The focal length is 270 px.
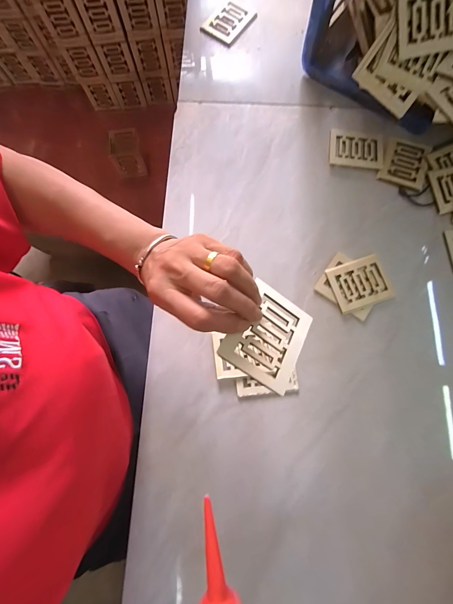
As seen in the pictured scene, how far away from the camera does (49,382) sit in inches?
8.07

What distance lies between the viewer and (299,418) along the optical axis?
1.139 ft

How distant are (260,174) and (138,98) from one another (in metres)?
0.499

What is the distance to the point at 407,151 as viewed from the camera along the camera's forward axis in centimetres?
40.9

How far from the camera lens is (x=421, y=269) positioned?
1.253ft

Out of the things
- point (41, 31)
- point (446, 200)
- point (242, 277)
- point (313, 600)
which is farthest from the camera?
point (41, 31)

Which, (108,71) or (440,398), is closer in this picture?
(440,398)

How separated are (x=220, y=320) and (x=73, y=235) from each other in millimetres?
184

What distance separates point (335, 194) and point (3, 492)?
0.481 meters

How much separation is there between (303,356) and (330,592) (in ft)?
0.874

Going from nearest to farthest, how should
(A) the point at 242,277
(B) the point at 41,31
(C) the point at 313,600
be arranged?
(A) the point at 242,277 → (C) the point at 313,600 → (B) the point at 41,31

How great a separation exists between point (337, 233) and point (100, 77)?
65.3 centimetres

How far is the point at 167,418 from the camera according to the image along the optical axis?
345 mm

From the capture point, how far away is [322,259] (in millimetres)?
386

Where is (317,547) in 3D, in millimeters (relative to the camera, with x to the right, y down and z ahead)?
(108, 292, 320)

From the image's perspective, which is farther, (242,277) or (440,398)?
(440,398)

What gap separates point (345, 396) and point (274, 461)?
0.123 meters

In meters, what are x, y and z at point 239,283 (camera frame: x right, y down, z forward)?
(0.010, -0.014, 0.204)

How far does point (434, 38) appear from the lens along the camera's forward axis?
30.1 centimetres

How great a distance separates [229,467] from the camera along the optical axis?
0.332 m

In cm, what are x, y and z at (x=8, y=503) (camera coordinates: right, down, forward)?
(-14.2, 13.1, 17.5)

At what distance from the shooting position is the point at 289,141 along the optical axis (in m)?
0.420

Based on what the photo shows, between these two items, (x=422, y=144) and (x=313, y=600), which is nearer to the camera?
(x=313, y=600)
